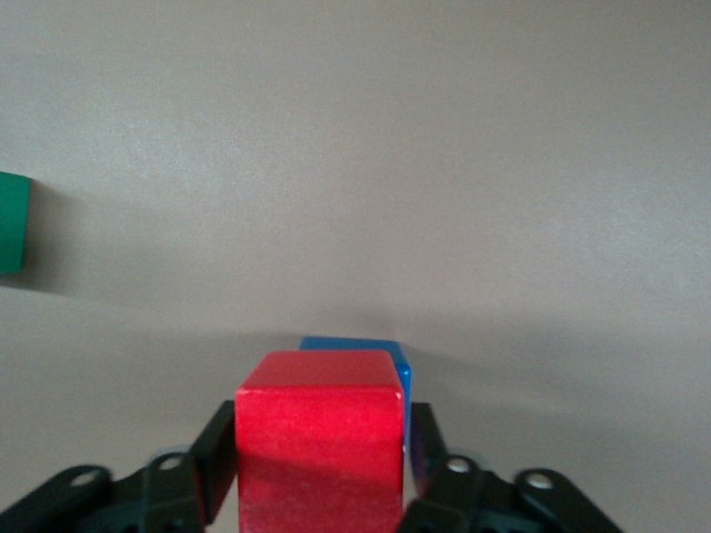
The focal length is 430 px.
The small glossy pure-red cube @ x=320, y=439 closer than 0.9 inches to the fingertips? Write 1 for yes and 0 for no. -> 0
